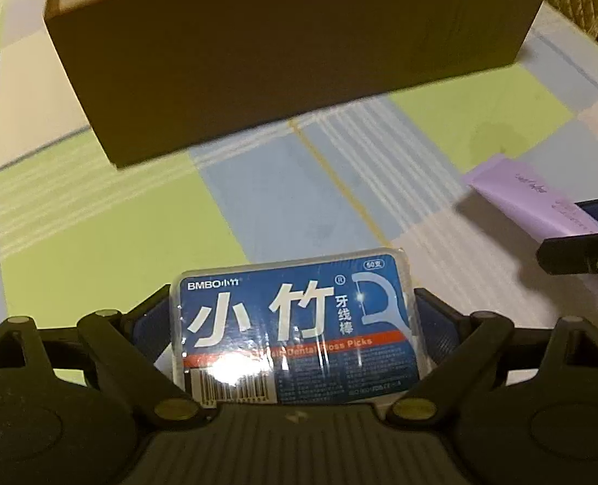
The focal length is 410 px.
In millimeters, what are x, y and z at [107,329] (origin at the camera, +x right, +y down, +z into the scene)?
(-46, 22, 89)

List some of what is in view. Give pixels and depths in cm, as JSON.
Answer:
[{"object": "blue dental floss pick box", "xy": [299, 333], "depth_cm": 11.2}, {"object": "large brown cardboard box", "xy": [293, 49], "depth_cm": 21.2}, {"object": "round table", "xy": [59, 218], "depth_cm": 22.6}]

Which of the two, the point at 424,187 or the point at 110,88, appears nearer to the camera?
the point at 110,88

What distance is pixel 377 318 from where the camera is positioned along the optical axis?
11.3 centimetres

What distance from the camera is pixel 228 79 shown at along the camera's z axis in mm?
214

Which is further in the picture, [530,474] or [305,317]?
[305,317]

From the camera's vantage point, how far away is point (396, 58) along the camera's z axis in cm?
24.9

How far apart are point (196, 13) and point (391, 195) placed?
0.498 feet

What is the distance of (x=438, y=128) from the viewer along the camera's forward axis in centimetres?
26.6

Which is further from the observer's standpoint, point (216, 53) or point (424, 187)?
point (424, 187)

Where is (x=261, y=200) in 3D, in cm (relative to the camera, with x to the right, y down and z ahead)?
(-2.2, -2.5, 23.8)

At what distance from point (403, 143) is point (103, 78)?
189 millimetres

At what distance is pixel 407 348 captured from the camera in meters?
0.110

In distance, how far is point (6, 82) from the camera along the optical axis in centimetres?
27.7

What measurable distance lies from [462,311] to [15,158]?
0.316m

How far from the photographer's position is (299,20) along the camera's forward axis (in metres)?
0.194

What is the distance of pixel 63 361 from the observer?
0.088 metres

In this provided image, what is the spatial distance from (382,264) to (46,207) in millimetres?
221
